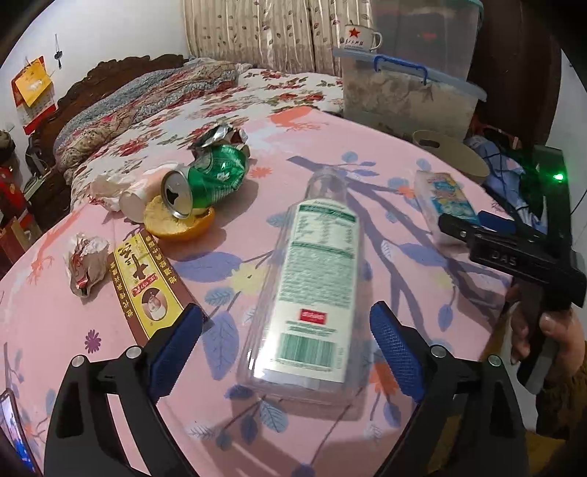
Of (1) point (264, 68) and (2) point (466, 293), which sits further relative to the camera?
(1) point (264, 68)

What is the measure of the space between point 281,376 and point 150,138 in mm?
993

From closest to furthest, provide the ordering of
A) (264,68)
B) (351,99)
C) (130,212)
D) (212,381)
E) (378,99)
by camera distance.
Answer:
(212,381)
(130,212)
(378,99)
(351,99)
(264,68)

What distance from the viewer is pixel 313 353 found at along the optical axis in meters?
0.105

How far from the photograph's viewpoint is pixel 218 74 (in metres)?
1.129

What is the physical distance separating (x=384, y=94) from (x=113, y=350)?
78.0 cm

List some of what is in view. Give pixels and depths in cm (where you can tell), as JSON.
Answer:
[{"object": "orange peel", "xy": [176, 224], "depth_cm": 21.2}, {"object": "yellow box", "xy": [145, 279], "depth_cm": 16.7}, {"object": "clear bottle", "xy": [312, 301]}, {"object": "green can", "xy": [209, 176], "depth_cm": 22.1}, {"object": "paper wad", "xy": [86, 262]}, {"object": "pink table", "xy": [367, 147], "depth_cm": 35.9}]

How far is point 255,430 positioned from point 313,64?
167.1 centimetres

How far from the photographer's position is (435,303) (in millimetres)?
168

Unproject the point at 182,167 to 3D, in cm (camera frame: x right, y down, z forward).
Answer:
(-10.9, -8.2, 20.7)

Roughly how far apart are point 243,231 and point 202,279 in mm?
66

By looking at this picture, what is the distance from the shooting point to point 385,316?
0.317 feet

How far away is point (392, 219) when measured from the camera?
236mm

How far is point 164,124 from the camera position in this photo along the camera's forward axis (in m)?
0.842

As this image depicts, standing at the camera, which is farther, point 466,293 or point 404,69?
point 404,69

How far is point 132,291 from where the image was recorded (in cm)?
16.0

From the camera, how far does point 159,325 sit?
0.142 m

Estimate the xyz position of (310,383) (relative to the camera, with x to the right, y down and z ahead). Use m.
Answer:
(0.011, 0.069, 0.098)
